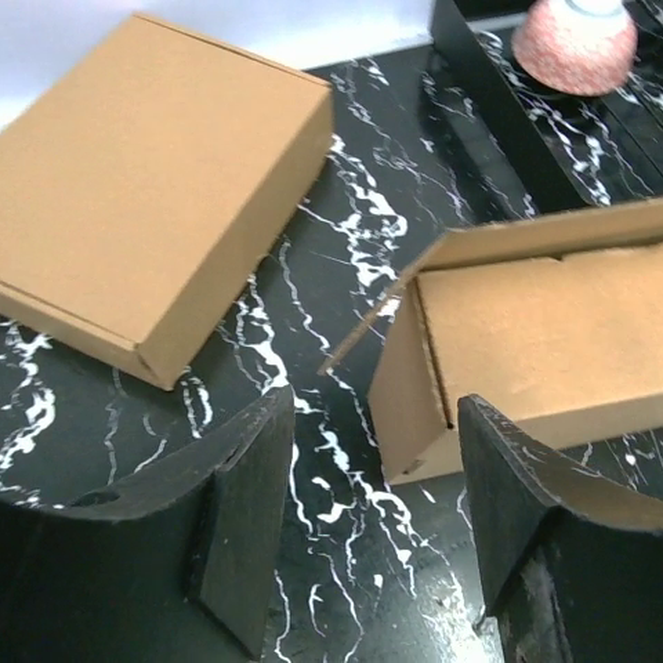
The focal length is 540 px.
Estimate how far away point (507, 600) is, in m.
0.097
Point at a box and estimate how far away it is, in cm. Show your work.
Position in the image: (112, 221)
Opposite edges: (8, 126), (269, 247)
Size in pixels = √((269 - 8)² + (247 - 126)²) = 288 px
Physical size ≈ 19.7 cm
Distance = focal length · physical size / size in pixels = 540 · 19.7 / 288 = 36.9 cm
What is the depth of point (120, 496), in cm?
7.2
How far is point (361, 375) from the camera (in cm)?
38.0
